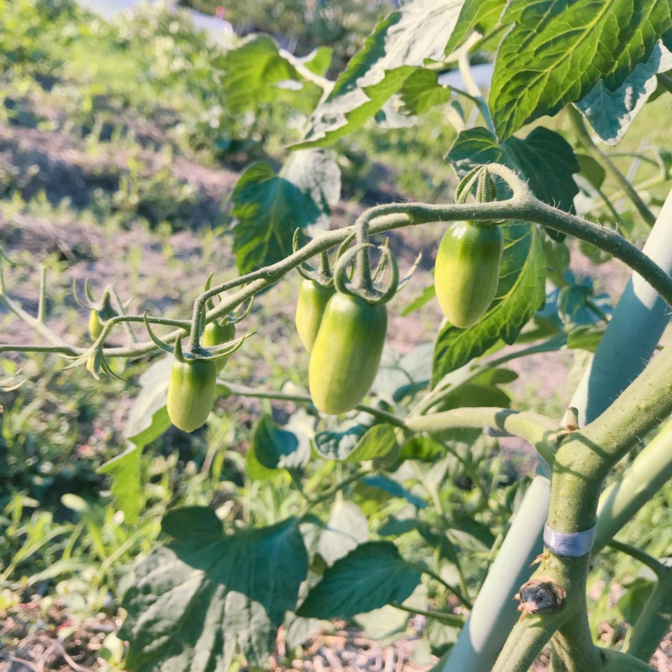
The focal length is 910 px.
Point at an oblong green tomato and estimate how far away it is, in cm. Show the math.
Pixel: (346, 353)
Opposite edges: (329, 412), (361, 298)
Span in the image = sqrt((361 - 329)^2 + (412 - 298)^2) = 118 px
Physical span ≈ 3.7 cm
Distance from the camera = focal length * physical span / span in the image = 910 * 3.7 / 118 = 28.5 cm
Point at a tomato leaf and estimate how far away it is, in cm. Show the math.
Pixel: (503, 306)
Opposite edges: (434, 384), (539, 240)
Span in the image = sqrt((539 - 434)^2 + (384 - 240)^2) = 178 px
Physical span ≈ 7.4 cm
Distance from the camera = focal length * physical span / span in the image = 910 * 7.4 / 178 = 37.8 cm
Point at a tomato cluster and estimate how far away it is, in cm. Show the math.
Pixel: (348, 322)
Opposite edges: (170, 396), (502, 252)
Span in the image = sqrt((502 - 170)^2 + (396 - 252)^2) = 362 px
Physical span ≈ 11.7 cm
Distance from the camera = focal length * physical span / span in the image = 910 * 11.7 / 362 = 29.4 cm
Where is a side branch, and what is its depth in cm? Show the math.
Pixel: (496, 420)
Opposite edges: (407, 417), (561, 432)
Span in the image = sqrt((561 - 407)^2 + (432 - 417)^2) = 155 px
Physical span ≈ 5.9 cm
Distance from the camera = focal length * physical span / span in the image = 910 * 5.9 / 155 = 34.6 cm
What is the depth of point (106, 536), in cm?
58.5
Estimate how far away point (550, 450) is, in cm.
31.5
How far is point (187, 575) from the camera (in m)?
0.443
